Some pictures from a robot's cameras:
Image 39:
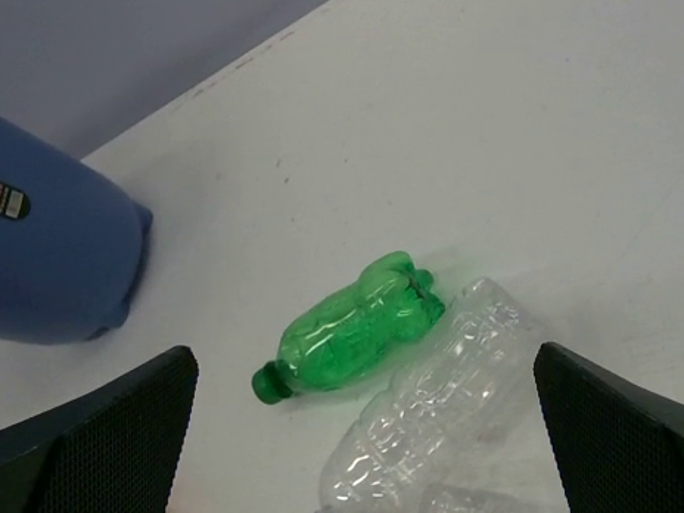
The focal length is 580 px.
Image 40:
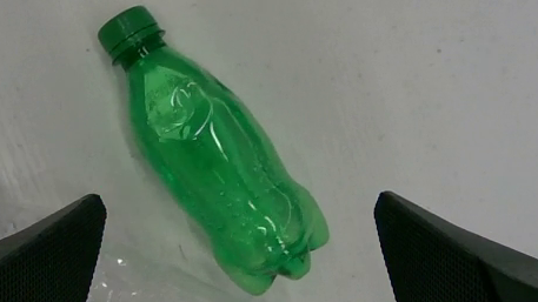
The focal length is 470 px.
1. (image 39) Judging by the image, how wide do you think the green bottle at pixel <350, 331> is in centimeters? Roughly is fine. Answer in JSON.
{"answer_cm": 6}
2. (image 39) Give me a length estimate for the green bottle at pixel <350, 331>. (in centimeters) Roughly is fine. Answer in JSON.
{"answer_cm": 16}
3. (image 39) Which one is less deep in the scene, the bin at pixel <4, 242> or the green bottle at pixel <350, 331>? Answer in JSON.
{"answer": "green bottle"}
